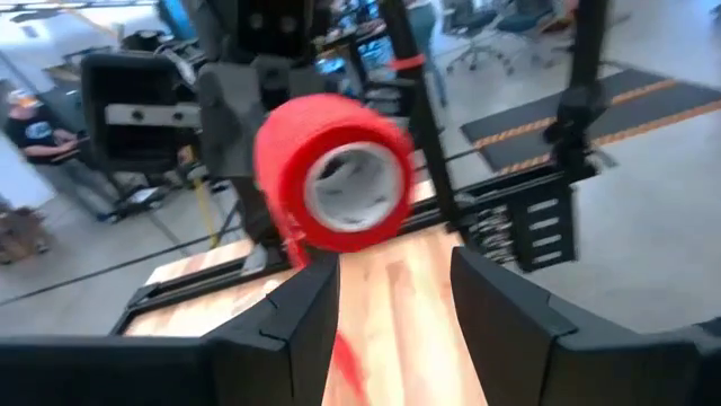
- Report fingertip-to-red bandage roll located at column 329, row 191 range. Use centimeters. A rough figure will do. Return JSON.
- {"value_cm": 3}
